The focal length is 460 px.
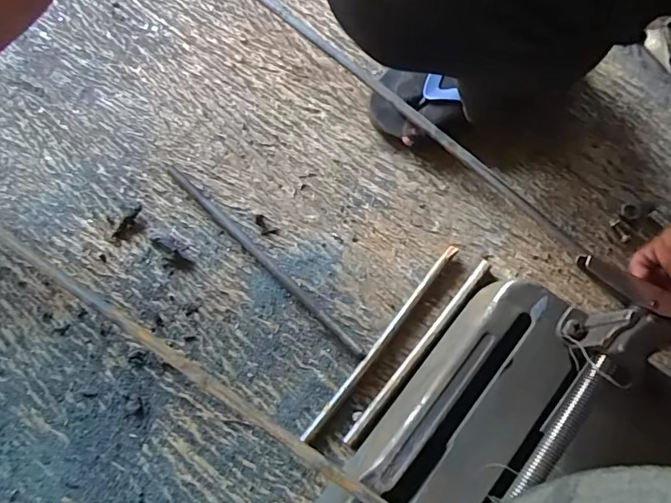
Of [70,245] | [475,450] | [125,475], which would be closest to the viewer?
[475,450]

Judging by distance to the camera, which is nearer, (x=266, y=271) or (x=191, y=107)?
(x=266, y=271)

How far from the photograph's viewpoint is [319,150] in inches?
21.20

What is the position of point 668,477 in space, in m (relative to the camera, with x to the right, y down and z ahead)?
(0.116, 0.079, 0.169)

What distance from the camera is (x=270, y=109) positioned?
0.550 metres

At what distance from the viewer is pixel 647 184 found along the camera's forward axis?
0.538 meters

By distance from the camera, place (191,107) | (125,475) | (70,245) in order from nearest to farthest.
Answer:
1. (125,475)
2. (70,245)
3. (191,107)

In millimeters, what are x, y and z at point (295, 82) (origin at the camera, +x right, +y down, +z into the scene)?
(-50, -206, 561)

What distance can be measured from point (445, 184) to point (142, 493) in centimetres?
45.2

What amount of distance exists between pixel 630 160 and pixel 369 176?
0.964 feet

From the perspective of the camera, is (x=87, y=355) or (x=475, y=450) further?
(x=87, y=355)

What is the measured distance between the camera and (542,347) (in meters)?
0.418

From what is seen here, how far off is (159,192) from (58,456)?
0.291 m

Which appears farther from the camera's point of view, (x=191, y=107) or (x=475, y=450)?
(x=191, y=107)

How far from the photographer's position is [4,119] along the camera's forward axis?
531 mm

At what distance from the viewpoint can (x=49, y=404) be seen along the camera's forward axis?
0.455m

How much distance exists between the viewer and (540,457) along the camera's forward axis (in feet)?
1.188

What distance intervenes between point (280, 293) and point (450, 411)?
0.204 meters

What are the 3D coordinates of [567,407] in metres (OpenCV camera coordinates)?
(0.182, 0.123, 0.377)

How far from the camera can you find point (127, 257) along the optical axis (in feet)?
1.631

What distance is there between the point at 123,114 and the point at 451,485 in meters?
0.520

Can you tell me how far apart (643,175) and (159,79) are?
57.5 cm

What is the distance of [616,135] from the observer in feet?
1.823
